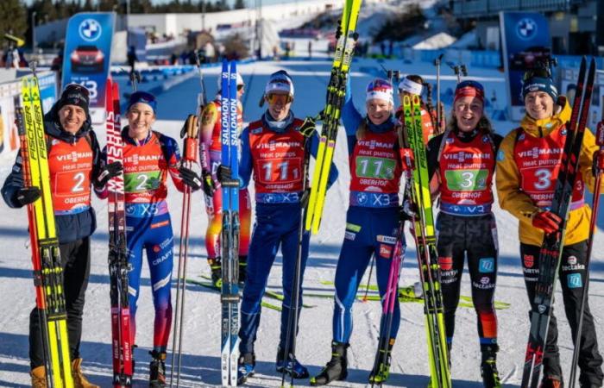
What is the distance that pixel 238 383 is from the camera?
17.0 ft

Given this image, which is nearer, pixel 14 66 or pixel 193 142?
pixel 193 142

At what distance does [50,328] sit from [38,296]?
0.19m

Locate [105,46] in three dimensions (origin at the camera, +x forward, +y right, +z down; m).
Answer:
(19.62, -4.74, -3.57)

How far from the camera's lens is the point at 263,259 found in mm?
5320

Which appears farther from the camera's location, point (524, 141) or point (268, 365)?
point (268, 365)

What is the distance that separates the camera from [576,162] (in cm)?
438

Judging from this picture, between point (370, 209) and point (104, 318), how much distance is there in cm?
261

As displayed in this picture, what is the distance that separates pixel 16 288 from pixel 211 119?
2.34 meters

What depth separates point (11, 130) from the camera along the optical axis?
1487 cm

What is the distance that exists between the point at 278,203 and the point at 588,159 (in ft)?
6.34

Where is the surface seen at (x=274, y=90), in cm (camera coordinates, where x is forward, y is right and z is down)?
(520, -17, -66)

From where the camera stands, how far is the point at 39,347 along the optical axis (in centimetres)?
482

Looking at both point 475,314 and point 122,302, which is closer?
point 122,302

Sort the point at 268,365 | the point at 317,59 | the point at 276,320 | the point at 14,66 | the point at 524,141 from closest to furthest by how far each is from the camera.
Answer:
the point at 524,141 < the point at 268,365 < the point at 276,320 < the point at 14,66 < the point at 317,59

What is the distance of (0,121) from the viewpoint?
45.6 ft

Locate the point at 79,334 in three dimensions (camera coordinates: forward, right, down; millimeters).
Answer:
(5043, -1379, 876)

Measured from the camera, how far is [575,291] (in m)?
4.68

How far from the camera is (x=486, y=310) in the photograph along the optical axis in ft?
16.2

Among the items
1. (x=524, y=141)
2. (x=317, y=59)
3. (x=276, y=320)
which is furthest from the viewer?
(x=317, y=59)

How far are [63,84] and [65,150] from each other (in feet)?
51.5

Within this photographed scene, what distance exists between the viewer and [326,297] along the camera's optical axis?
23.8 feet

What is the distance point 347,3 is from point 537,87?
1252 mm
